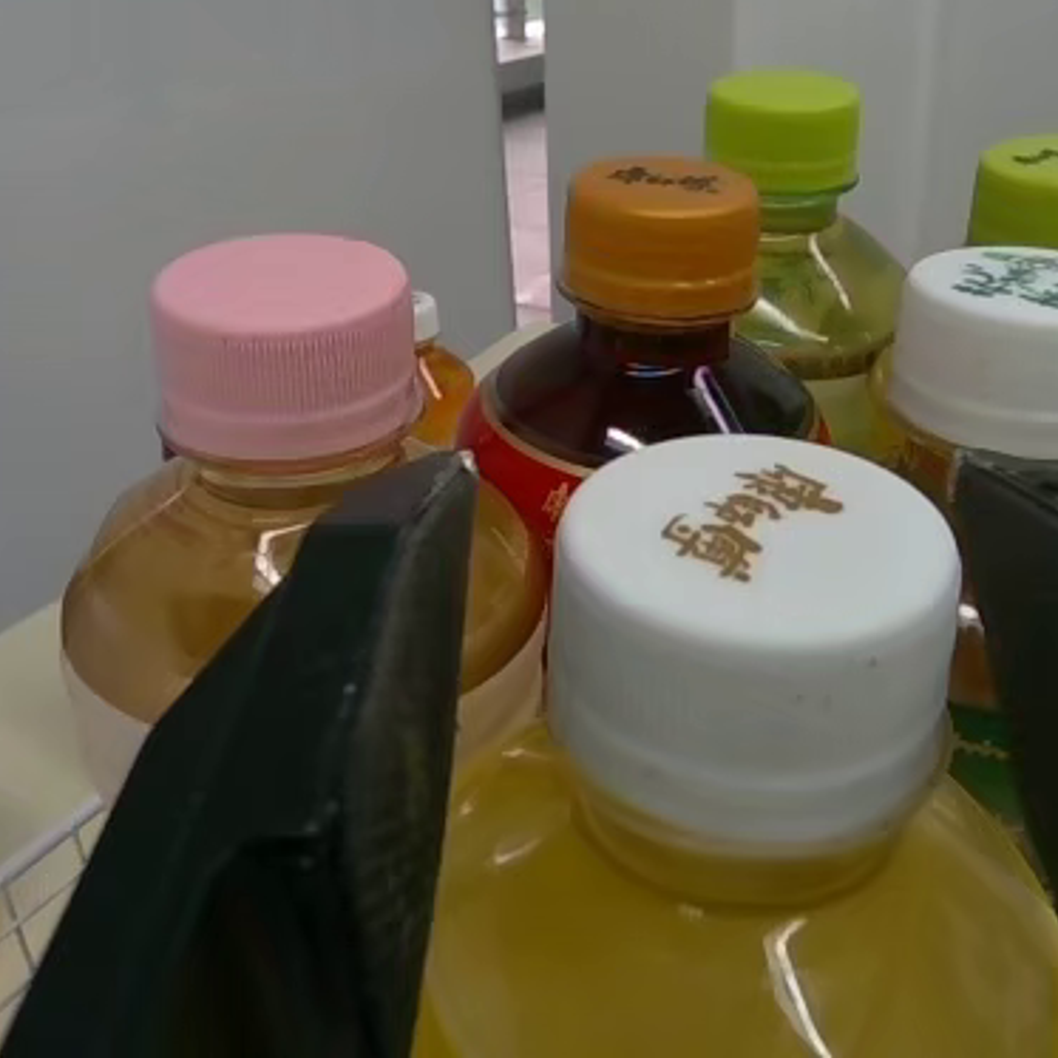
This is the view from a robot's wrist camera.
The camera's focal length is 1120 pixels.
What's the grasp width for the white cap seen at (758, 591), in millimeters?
30
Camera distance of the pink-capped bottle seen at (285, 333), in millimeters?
154
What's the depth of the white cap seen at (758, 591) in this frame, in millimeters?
79
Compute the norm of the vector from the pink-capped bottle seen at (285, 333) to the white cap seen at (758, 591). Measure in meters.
0.096
